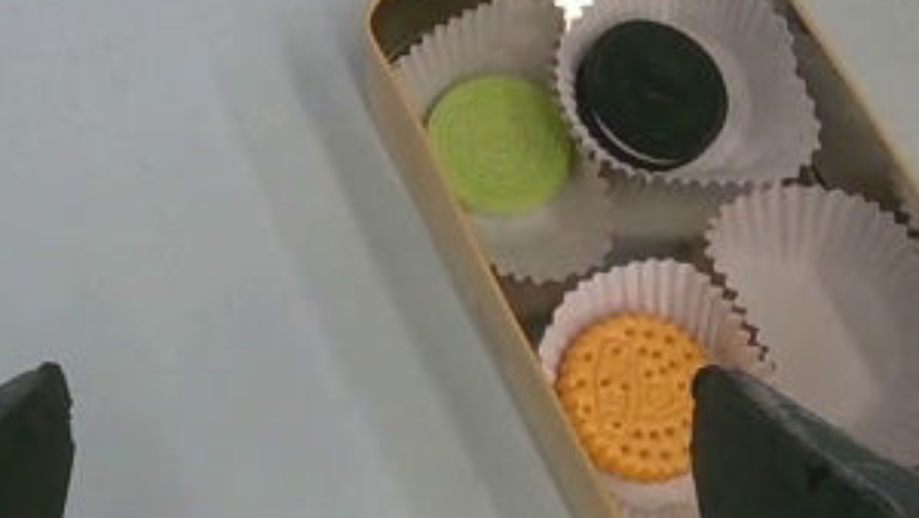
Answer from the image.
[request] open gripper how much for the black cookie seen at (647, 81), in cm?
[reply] 4.6 centimetres
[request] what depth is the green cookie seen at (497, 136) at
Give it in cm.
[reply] 36.2 centimetres
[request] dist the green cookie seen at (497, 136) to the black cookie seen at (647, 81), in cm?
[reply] 4.7 centimetres
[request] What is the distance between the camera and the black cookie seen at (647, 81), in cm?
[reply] 35.6 centimetres
